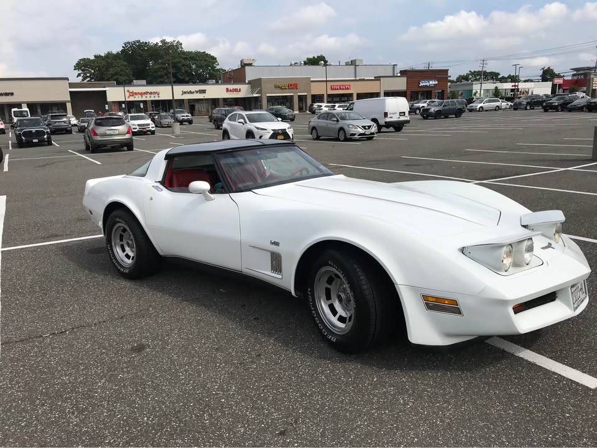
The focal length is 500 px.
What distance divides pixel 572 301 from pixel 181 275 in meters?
3.52

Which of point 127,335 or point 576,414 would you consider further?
point 127,335

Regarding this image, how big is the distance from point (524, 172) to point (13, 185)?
12551mm

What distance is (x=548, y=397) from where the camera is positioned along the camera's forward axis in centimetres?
275

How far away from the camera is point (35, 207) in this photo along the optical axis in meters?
9.15

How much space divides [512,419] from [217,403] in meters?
1.59

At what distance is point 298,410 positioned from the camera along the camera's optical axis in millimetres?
2730

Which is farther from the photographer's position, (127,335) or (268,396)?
(127,335)

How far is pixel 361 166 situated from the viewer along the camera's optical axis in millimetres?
13945

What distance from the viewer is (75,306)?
4340mm

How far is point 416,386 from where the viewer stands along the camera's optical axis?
9.57 ft

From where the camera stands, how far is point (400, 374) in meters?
3.04

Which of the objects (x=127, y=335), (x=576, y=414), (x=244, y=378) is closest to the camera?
(x=576, y=414)

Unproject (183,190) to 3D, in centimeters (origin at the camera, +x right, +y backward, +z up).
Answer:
(-105, -452, 30)

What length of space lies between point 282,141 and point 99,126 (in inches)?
743

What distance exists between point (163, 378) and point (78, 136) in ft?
131

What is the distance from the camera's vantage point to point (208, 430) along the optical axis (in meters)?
2.60

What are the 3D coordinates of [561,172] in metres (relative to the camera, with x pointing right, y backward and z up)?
(6.06, -11.39, 1.18)

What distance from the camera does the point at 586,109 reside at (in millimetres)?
45469

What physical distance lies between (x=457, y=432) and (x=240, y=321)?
190cm

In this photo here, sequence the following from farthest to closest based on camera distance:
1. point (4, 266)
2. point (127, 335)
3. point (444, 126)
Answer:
1. point (444, 126)
2. point (4, 266)
3. point (127, 335)

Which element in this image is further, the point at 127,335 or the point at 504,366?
the point at 127,335

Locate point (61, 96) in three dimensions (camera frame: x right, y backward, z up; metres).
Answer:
(-35.09, -73.25, 18.90)
